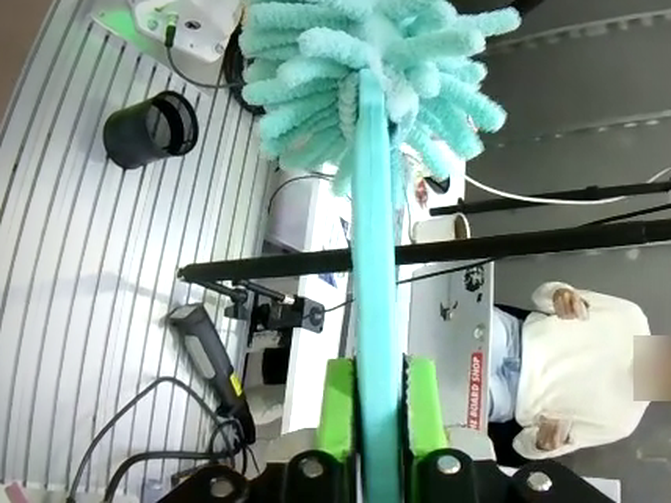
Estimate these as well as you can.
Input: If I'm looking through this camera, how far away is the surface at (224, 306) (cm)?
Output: About 85.7 centimetres
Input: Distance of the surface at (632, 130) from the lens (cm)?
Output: About 233.6 centimetres
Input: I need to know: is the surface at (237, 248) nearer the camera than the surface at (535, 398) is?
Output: Yes
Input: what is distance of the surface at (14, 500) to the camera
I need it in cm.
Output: About 52.4 centimetres
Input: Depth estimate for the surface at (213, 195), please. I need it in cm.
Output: About 86.2 centimetres
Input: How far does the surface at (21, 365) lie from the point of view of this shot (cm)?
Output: About 57.1 centimetres
